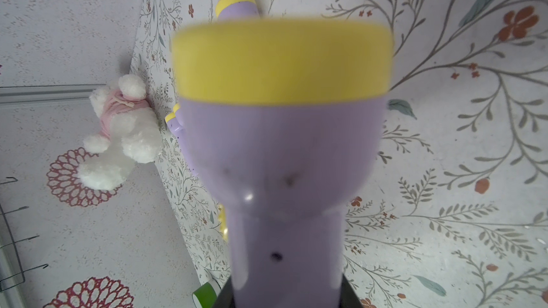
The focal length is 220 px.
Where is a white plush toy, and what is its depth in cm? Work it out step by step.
Pixel: (127, 140)
Edge pixels: (115, 188), (133, 74)
Size in the image = √((133 − 115)² + (188 − 74)²) = 115 px
Actual size ≈ 25.3 cm
Depth = focal length × actual size / size in the image = 220 × 25.3 / 115 = 48.4 cm
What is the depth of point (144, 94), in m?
0.544
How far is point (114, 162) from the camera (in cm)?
47.0
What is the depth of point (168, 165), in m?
0.623
